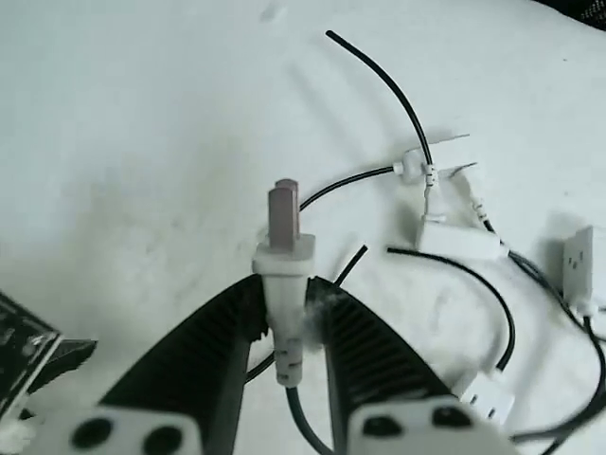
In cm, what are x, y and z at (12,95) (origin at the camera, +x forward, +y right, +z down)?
(34.9, -24.5, -10.9)

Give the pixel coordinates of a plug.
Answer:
(285, 254)

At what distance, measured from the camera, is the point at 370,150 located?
0.32 m

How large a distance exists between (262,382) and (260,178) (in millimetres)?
142

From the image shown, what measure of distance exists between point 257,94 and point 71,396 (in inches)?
9.90

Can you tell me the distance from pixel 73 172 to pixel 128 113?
62 millimetres

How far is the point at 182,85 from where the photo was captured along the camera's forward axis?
1.120 ft

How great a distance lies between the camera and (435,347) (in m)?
0.28

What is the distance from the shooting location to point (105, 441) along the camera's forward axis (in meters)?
0.07

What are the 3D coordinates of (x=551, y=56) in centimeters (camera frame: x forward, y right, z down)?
(32.9, 18.4, -13.1)

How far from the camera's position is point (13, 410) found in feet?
0.68

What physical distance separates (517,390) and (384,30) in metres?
0.28

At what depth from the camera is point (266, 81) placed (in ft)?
1.11

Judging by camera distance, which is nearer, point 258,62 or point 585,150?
point 585,150

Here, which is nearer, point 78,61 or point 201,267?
point 201,267

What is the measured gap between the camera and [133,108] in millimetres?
339

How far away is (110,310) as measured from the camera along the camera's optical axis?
11.72 inches

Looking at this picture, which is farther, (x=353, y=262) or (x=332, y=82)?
(x=332, y=82)
